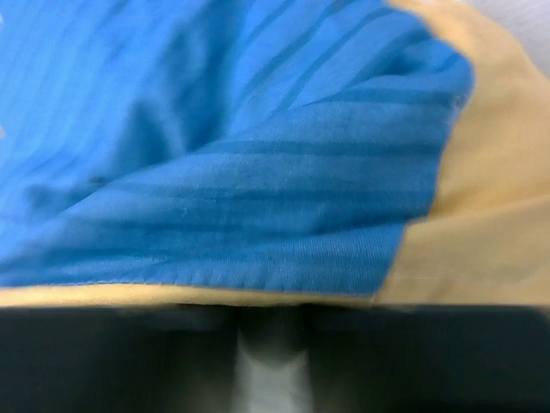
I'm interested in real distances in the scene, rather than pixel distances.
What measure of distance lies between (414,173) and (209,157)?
5.3cm

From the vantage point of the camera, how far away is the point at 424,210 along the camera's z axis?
3.29 inches

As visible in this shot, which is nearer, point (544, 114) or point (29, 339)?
point (29, 339)

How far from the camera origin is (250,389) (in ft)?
0.29

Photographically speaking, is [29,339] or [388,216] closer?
[29,339]

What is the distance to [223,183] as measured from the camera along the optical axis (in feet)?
0.28

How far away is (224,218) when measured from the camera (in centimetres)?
8.5

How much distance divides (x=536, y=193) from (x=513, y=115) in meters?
0.02

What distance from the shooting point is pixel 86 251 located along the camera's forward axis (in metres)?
0.09

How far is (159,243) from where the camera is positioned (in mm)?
87

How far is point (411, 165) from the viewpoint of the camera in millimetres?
86

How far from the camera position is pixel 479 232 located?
0.08 metres

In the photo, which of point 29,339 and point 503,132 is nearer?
point 29,339

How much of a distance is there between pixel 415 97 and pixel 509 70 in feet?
0.10

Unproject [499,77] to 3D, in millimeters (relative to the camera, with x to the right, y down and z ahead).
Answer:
(64, -37, 94)

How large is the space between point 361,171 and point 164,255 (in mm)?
54

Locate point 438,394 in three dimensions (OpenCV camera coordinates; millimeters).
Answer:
(14, 16, 28)

